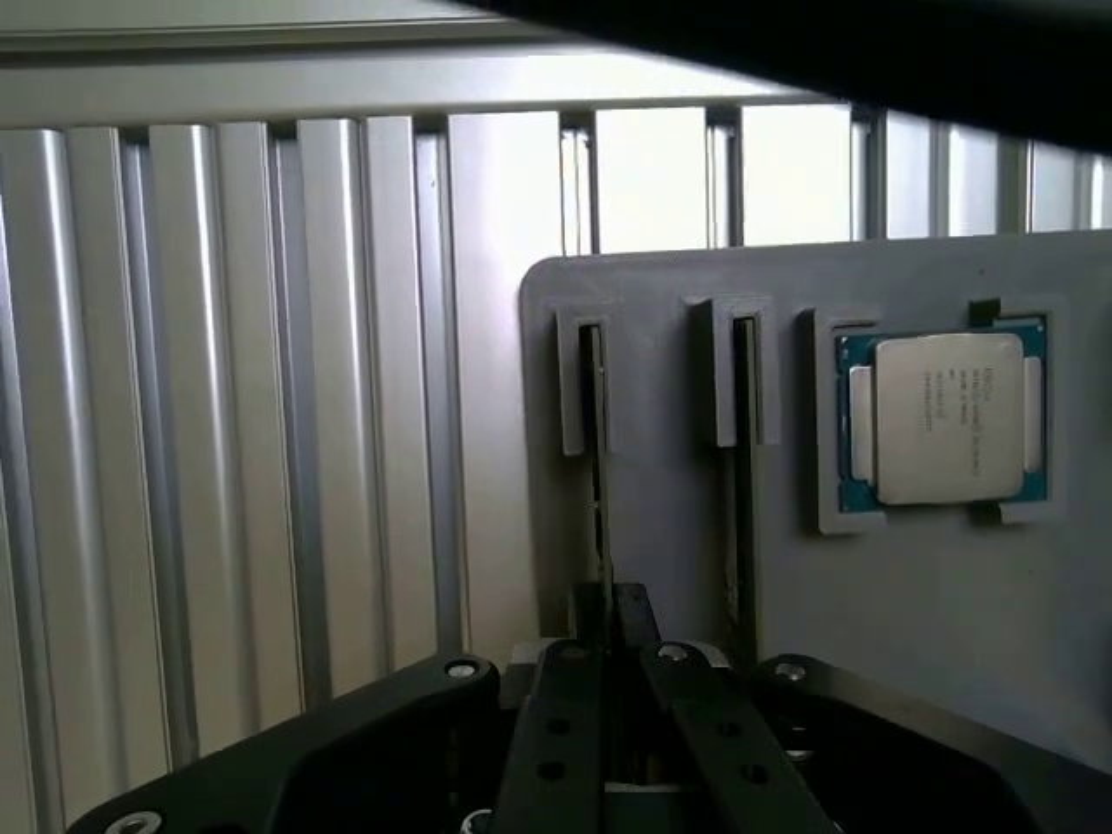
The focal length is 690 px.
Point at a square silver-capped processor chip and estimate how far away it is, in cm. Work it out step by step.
Position in the image: (947, 390)
Edge pixels: (948, 335), (951, 503)
Size in pixels = √((951 − 948)² + (503 − 335)²) = 168 px
Physical size ≈ 4.2 cm
Depth = focal length × physical size / size in pixels = 690 × 4.2 / 168 = 17.2 cm
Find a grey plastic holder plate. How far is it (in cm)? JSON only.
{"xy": [979, 615], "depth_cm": 18.8}
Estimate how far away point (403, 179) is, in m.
0.184
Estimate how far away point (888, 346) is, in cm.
16.8
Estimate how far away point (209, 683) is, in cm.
19.2
